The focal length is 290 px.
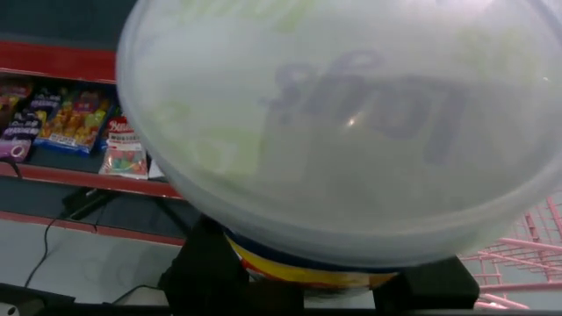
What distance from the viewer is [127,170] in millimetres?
729

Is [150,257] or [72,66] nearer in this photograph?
[72,66]

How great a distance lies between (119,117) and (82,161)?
0.148 m

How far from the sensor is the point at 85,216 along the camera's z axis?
1101 mm

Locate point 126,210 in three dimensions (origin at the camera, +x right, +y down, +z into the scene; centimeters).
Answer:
(-58.5, 19.9, 110.2)

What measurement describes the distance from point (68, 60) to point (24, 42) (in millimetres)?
57

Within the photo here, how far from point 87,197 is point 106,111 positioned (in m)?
0.488

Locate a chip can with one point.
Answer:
(333, 131)

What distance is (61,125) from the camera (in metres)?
0.767

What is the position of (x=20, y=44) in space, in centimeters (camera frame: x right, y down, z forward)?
(-32.7, -14.5, 36.3)

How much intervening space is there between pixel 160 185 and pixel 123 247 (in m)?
0.599

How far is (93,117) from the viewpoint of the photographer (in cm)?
78.0

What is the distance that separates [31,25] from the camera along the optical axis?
0.375 meters

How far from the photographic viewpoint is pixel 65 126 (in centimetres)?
76.5

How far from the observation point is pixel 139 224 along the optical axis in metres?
1.081

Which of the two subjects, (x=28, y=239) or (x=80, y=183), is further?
(x=28, y=239)

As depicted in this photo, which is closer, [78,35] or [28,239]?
[78,35]

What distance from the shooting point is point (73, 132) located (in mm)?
758
